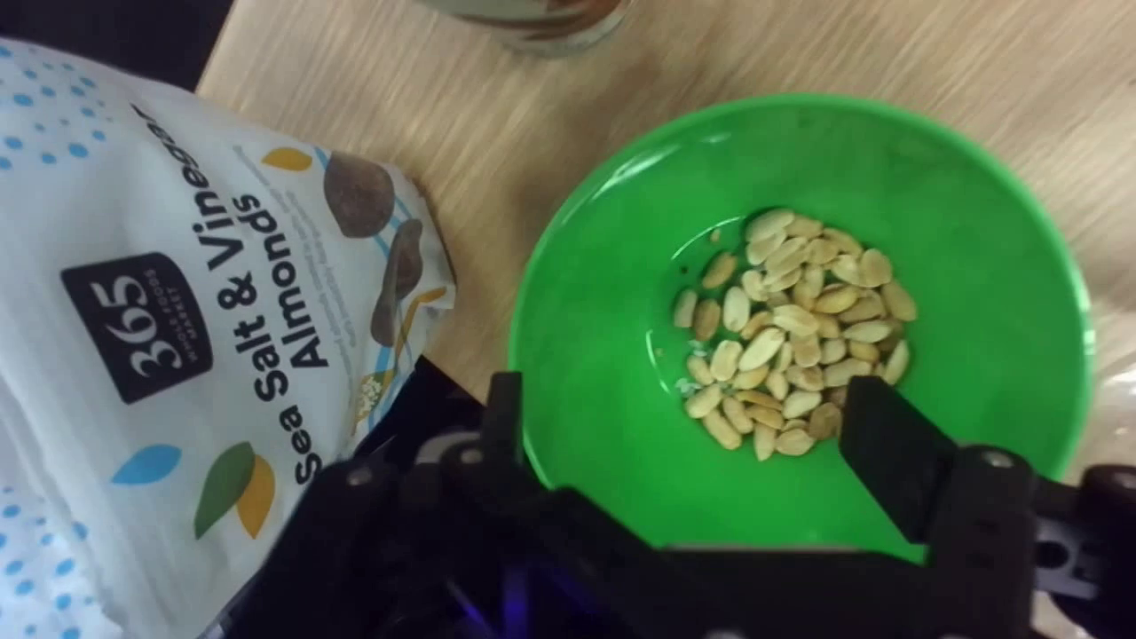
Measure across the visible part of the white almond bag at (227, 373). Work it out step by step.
Actual size ≈ 12.9 cm
Edge pixels: (227, 115), (227, 603)
Apparent size = 603 − 115 = 488 px
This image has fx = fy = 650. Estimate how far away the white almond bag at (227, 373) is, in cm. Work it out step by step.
Distance = focal length × actual size ÷ apparent size = 650 × 12.9 ÷ 488 = 17.2 cm
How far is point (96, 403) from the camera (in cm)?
13.8
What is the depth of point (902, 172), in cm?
18.4
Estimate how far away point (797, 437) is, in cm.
24.9
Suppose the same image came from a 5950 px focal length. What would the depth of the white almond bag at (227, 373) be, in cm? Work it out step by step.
Distance = focal length × actual size ÷ apparent size = 5950 × 12.9 ÷ 488 = 157.3 cm
